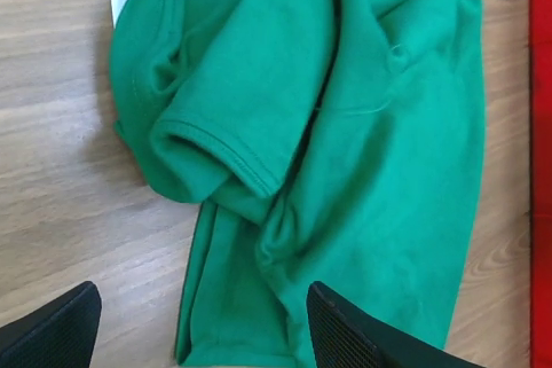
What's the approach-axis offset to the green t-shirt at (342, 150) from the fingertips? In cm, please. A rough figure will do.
9
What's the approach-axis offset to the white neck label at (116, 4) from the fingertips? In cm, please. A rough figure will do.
14
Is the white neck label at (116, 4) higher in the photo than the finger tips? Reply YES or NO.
YES.
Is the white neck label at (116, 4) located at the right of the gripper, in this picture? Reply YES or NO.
NO.
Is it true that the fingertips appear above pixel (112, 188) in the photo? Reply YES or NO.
NO.
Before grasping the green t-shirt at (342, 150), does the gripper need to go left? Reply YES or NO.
NO.
